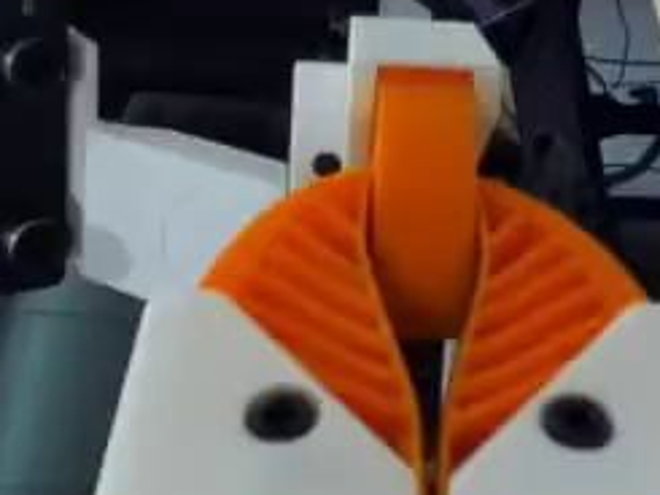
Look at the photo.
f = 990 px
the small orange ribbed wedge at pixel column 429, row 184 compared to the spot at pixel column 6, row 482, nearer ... the small orange ribbed wedge at pixel column 429, row 184
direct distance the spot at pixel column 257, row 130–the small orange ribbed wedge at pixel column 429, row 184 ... 22.3 cm
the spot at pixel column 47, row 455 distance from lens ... 260.4 cm
